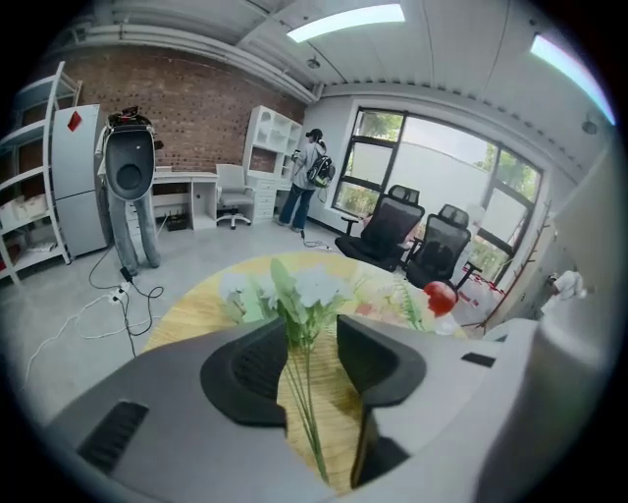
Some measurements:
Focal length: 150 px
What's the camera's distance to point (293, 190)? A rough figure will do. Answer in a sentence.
The distance from the camera to point (293, 190) is 213 cm.
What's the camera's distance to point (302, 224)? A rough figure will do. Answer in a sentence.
The distance from the camera to point (302, 224) is 235 cm.
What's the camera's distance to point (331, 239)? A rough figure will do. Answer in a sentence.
The distance from the camera to point (331, 239) is 250 cm.
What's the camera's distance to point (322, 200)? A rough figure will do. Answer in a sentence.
The distance from the camera to point (322, 200) is 282 cm.
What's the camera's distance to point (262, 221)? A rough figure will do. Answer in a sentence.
The distance from the camera to point (262, 221) is 237 cm.
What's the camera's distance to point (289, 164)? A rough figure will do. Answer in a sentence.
The distance from the camera to point (289, 164) is 277 cm.
